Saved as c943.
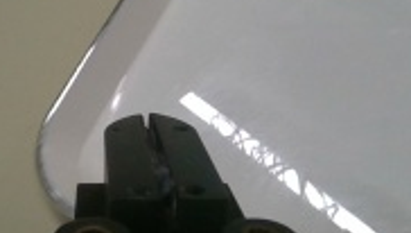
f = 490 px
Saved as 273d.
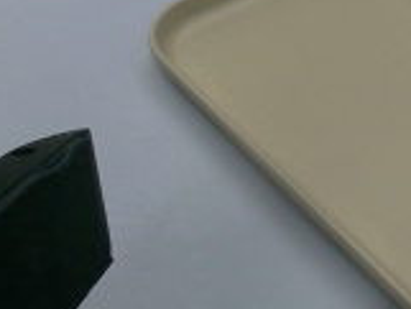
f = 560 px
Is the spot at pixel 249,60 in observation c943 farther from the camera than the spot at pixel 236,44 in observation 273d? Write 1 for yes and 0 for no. 0
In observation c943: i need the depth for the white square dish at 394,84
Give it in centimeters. 16.8
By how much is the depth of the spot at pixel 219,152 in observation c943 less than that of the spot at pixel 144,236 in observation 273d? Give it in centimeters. 4.0
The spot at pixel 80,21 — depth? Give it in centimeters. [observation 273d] 30.3
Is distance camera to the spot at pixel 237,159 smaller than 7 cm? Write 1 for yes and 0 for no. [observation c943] 0
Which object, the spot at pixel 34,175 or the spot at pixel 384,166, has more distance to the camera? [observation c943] spot at pixel 34,175
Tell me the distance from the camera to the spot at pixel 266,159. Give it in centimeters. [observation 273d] 20.9
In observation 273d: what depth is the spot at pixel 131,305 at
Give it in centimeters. 19.0
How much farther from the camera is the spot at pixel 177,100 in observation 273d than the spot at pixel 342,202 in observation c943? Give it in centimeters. 10.1
